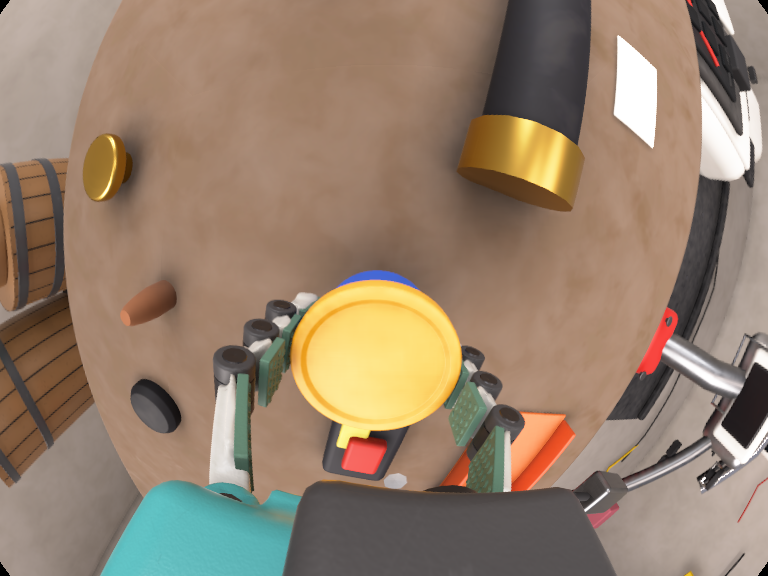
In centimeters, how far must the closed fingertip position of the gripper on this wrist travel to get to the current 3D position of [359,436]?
9.8

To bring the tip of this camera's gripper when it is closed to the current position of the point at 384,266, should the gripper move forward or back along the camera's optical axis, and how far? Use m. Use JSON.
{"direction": "forward", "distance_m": 0.042}

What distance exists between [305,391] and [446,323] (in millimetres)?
67

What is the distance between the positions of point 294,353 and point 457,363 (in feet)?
0.221

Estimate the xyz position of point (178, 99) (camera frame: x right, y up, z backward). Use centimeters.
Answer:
(-15.8, 14.5, -14.4)

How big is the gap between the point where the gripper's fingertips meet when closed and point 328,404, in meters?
0.042

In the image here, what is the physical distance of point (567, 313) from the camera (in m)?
0.203

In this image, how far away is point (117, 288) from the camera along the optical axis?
0.189 meters

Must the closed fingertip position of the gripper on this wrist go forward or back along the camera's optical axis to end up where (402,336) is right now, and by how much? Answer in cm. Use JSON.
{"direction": "back", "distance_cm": 3.7}

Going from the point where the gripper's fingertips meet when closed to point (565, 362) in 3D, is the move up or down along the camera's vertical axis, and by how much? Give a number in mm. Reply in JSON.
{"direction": "down", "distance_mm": 41}

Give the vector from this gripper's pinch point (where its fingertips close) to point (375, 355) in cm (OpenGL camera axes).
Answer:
(0.2, 0.1, 3.4)

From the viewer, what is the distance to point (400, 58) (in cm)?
14.5

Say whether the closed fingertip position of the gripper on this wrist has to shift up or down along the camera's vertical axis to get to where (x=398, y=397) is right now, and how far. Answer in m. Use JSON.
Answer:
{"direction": "down", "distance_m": 0.021}

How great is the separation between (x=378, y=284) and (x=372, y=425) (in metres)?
0.068

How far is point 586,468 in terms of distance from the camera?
1484 mm

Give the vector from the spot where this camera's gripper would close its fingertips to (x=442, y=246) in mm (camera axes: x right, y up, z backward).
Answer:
(44, 55, -38)

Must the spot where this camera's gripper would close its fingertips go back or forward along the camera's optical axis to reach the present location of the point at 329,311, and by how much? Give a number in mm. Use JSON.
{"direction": "back", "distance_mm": 42}

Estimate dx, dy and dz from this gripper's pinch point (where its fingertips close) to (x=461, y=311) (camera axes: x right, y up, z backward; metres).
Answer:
(0.061, 0.011, -0.053)

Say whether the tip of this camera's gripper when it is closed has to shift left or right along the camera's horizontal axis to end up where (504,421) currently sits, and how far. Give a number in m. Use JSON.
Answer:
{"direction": "right", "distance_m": 0.048}

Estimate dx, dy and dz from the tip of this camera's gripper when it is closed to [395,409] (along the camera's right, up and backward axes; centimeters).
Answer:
(1.0, -2.8, 2.5)
